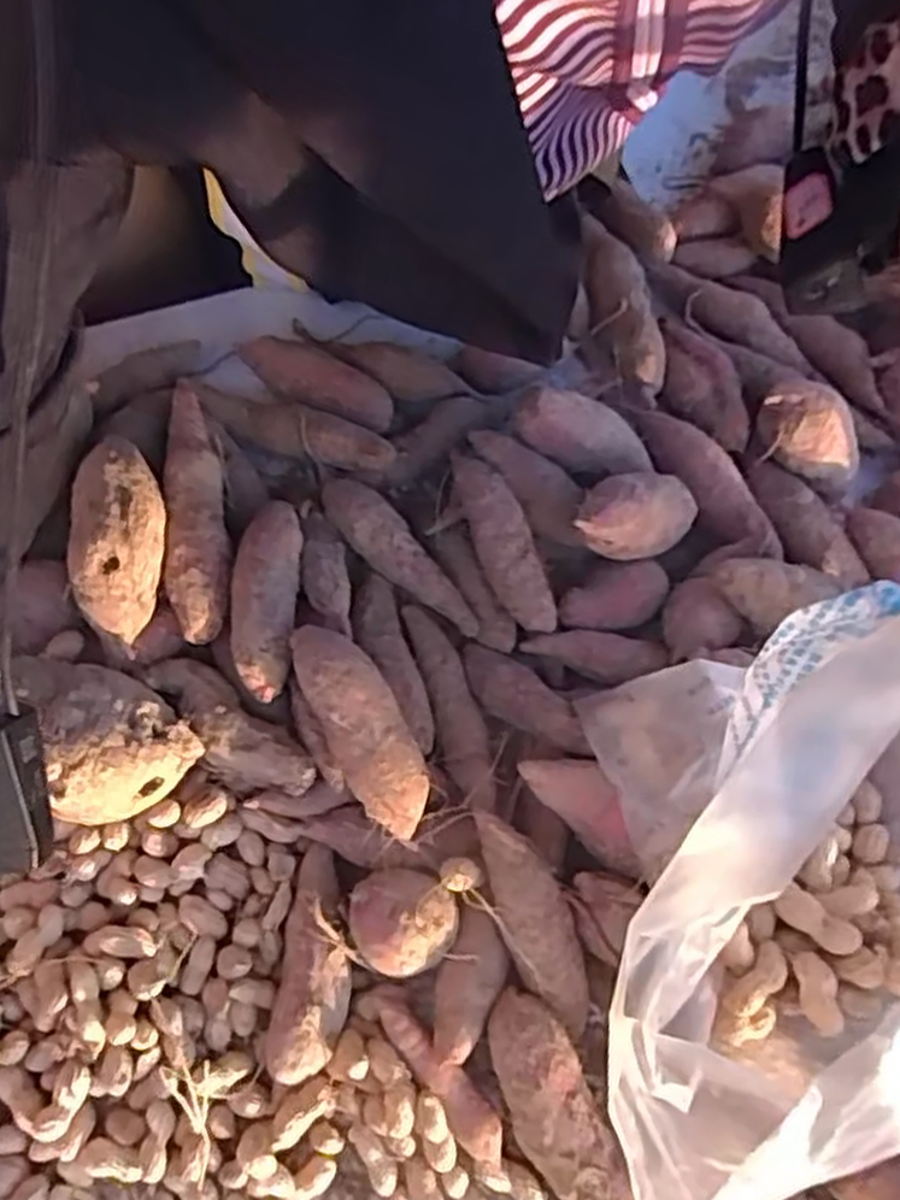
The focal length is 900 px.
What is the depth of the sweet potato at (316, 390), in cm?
60.3
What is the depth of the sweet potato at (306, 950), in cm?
49.4
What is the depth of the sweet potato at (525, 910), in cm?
49.7
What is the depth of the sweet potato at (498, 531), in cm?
54.8
